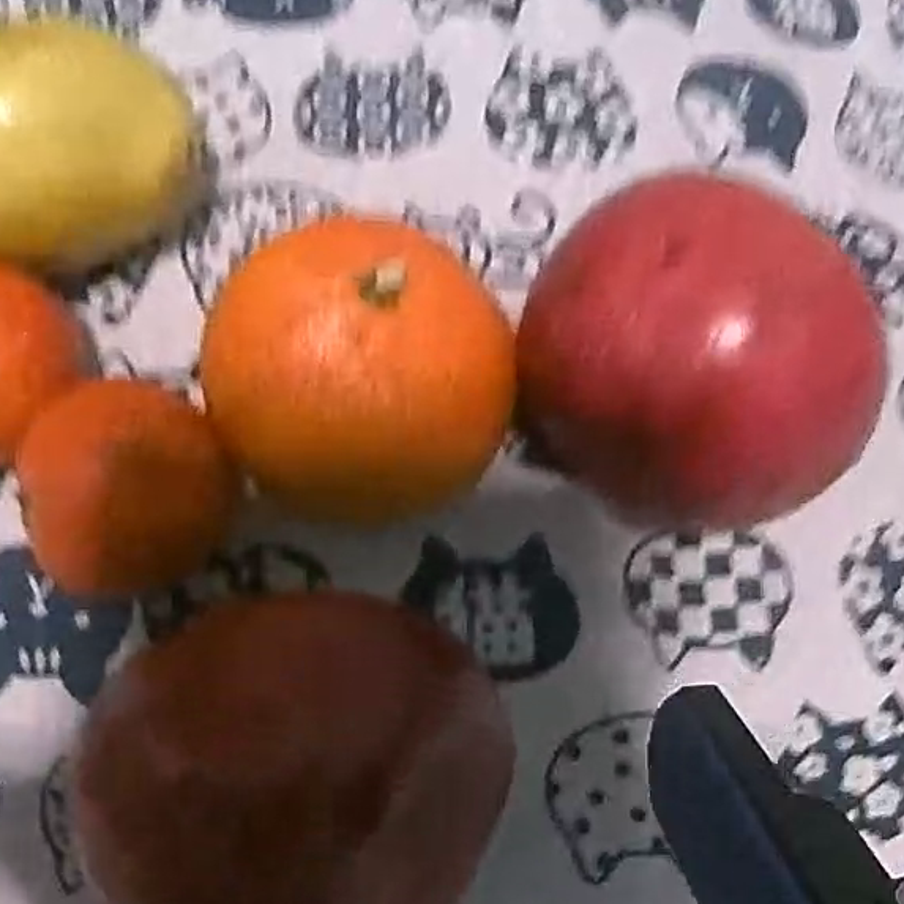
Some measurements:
Input: On the horizontal interval spanning the centers of the yellow pear-like fruit at 43,144 and the red apple at 701,357, which end, right or left, is the red apple at 701,357 at?
Output: Right.
Input: A hand reaching in from which edge of the photo is more likely to knock the yellow pear-like fruit at 43,144, left or right?
Output: Left.
Input: Once the image is turned upside down by a half-turn rotation, is the large orange at 358,357 on the left or right of the red apple at 701,357?
Output: Right.
